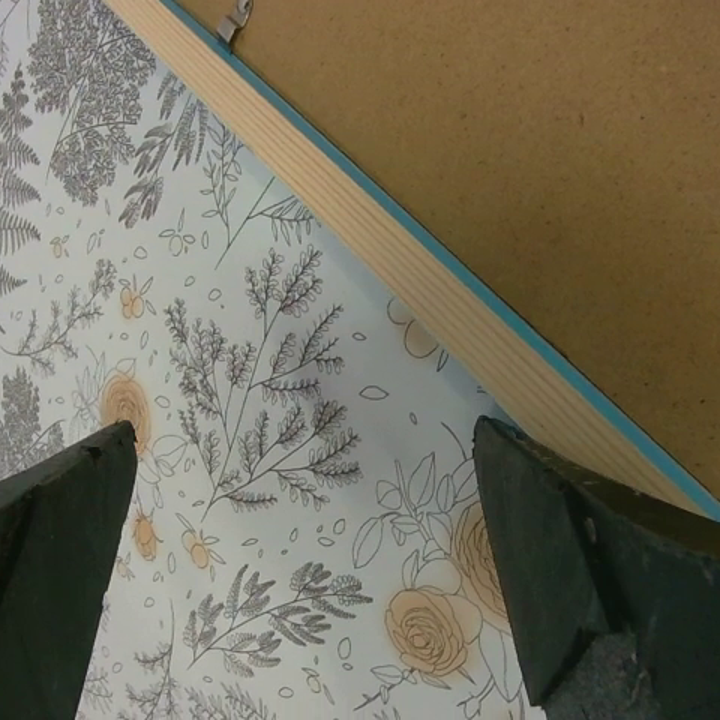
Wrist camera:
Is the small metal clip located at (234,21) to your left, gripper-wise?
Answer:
Yes
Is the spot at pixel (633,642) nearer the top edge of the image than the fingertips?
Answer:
No.
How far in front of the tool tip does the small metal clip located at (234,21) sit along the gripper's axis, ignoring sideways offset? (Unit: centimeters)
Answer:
About 11.9 cm, forward only.
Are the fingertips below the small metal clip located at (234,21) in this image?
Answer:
Yes.
